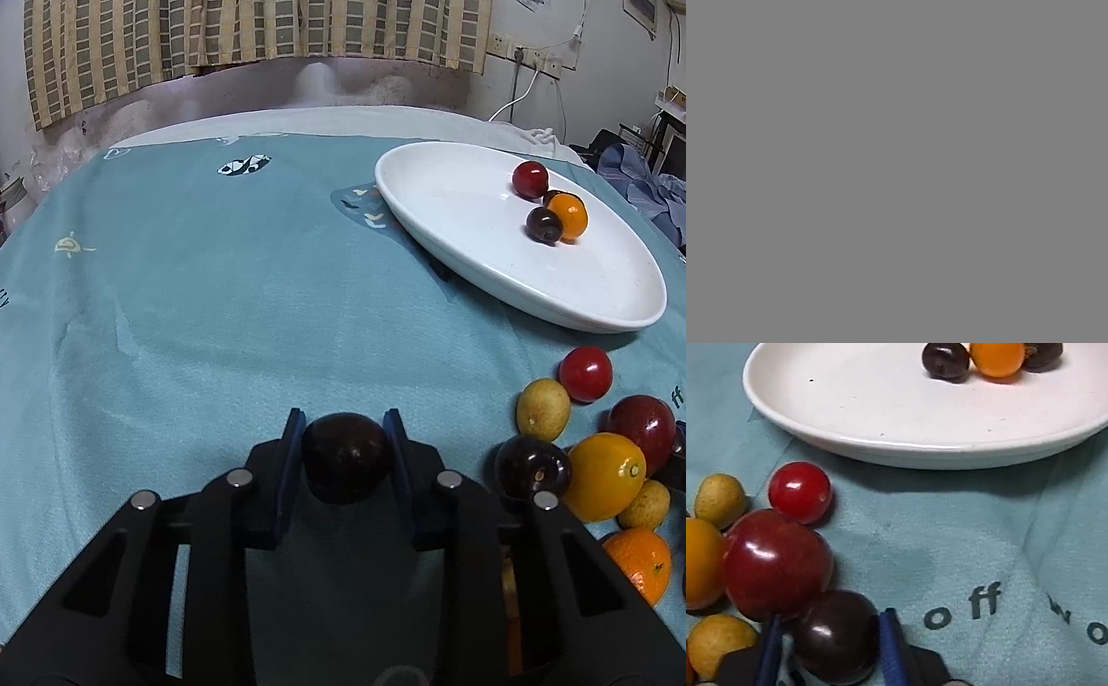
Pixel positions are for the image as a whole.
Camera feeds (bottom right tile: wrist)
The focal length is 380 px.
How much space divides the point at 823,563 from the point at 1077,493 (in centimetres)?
12.3

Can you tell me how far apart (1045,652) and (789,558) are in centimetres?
9.1

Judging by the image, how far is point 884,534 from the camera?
0.528ft

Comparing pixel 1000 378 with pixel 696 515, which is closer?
pixel 696 515

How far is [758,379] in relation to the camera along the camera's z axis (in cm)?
21.8

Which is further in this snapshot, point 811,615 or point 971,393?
point 971,393

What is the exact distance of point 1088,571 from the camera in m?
0.136

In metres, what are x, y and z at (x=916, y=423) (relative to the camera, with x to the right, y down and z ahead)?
(0.011, -0.051, 0.207)

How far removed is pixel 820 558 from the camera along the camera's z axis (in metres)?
0.127

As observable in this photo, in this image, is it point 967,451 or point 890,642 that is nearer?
point 890,642

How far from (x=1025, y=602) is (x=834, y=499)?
9.9 cm

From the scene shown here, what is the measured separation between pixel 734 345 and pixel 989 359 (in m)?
0.267

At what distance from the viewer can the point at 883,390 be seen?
236mm

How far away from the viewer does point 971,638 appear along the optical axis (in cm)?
12.3

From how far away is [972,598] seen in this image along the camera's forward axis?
133 millimetres

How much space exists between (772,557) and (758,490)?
0.080 m

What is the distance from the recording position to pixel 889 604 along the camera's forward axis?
13.7 centimetres

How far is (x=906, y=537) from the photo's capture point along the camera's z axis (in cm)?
15.8

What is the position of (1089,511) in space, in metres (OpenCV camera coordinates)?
(0.089, -0.002, 0.158)

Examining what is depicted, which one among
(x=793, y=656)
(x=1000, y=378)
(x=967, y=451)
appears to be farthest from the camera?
(x=1000, y=378)

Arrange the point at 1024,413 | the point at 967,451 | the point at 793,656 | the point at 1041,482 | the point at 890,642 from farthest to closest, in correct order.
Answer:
1. the point at 1024,413
2. the point at 1041,482
3. the point at 967,451
4. the point at 793,656
5. the point at 890,642

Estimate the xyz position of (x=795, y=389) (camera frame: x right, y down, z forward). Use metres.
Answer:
(-0.067, -0.085, 0.240)

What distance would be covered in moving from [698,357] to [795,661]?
0.358 m
